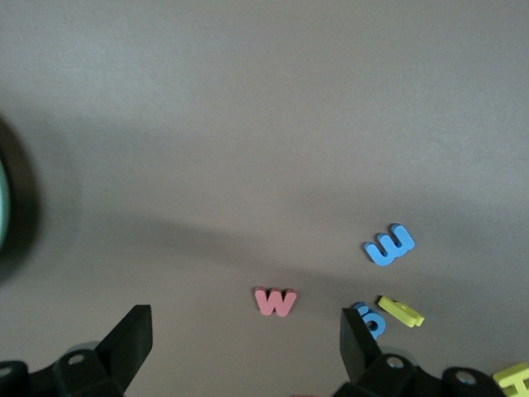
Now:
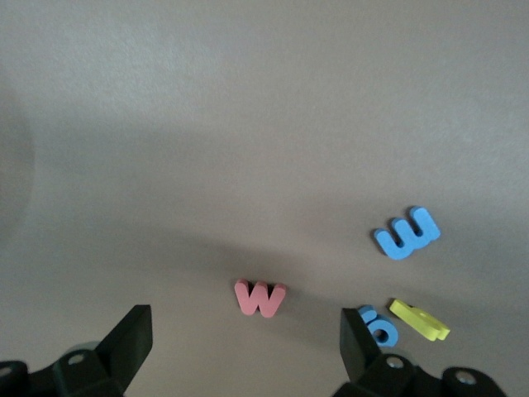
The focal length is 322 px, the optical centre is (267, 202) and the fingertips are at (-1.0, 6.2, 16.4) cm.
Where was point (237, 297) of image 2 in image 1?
[257, 301]
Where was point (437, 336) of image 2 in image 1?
[415, 323]
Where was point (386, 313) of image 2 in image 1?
[375, 308]
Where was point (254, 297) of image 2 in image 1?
[271, 300]
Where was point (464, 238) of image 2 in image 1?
[433, 246]
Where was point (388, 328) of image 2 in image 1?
[378, 319]
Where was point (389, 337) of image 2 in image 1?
[378, 327]
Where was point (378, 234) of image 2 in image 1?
[367, 246]
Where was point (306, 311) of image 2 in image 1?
[312, 309]
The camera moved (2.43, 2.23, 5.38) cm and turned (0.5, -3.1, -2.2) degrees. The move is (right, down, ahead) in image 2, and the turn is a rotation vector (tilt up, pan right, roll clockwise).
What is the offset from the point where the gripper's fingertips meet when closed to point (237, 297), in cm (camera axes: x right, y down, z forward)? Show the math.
Match in image 1: (257, 301)
Lens distortion: small
Corrected for the turn = (257, 301) rotated by (-0.5, 3.1, 2.2) degrees = (271, 304)
Disparity in x = 271 - 237 = 34 px
Pixels from centre = 271 - 267 = 4 px
Depth = (focal length · move right - pixels from centre · move ahead) / disparity = (322 · 2.43 - 4 · 5.38) / 34 = (782.46 - 21.52) / 34 = 760.94 / 34 = 22.4 cm
Right of the camera = (x - centre x) · depth / focal length = (237 - 267) · 22.4 / 322 = -2.1 cm
Down from the camera = (y - centre y) · depth / focal length = (297 - 202) · 22.4 / 322 = 6.6 cm
From the fingertips = (right, down, depth) - fingertips = (-2.1, 6.6, 22.4) - (-1.0, 6.2, 16.4) = (-1.1, 0.4, 6.0) cm
Would closing now pinch that exact spot? no
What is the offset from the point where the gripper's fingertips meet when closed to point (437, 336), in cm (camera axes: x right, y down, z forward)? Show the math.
Match in image 1: (415, 323)
Lens distortion: small
Corrected for the turn = (415, 323) rotated by (-0.5, 3.1, 2.2) degrees = (432, 336)
Disparity in x = 432 - 437 = -5 px, too small to triangulate
Depth ≈ 20.8 cm
Right of the camera ≈ 11.2 cm
Down from the camera ≈ 8.8 cm
From the fingertips = (right, down, depth) - fingertips = (11.2, 8.8, 20.8) - (-1.0, 6.2, 16.4) = (12.2, 2.6, 4.4) cm
Would closing now pinch that exact spot? no
